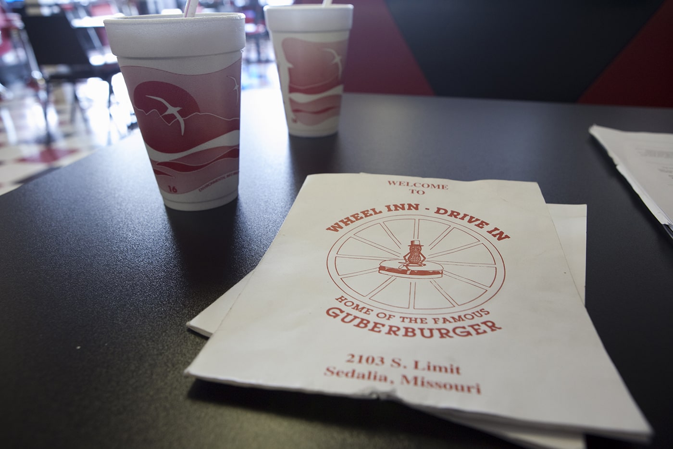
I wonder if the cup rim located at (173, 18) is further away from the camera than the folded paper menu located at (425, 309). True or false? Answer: true
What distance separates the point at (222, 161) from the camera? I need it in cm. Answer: 38.8 centimeters
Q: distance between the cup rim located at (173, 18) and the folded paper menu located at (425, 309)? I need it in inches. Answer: 8.4 inches
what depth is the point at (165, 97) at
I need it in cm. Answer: 35.3 centimeters
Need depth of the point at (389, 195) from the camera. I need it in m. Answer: 0.380 meters
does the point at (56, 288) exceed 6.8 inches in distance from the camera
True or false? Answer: true
